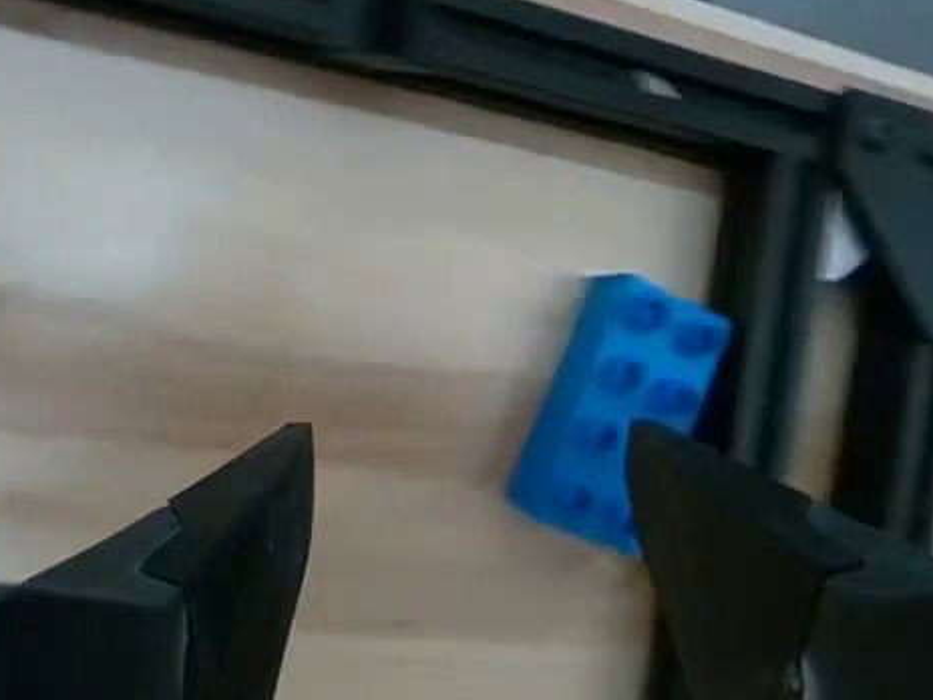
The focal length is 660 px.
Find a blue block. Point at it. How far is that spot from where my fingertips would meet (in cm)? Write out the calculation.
Where the fingertips would meet: pixel (468, 453), depth: about 10.9 cm
Blue block: pixel (620, 403), depth: about 16.2 cm
Ahead = object depth - fingertip depth = 16.2 - 10.9 = 5.3 cm
Right of the fingertips: about 4.3 cm
Down from the fingertips: about -0.3 cm
Straight-line distance = sqrt(ahead^2 + right^2 + down^2) = sqrt(5.3^2 + 4.3^2 + (-0.3)^2) = 6.8 cm
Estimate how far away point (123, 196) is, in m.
0.149
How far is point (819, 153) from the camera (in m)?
0.181
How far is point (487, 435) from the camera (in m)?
0.174
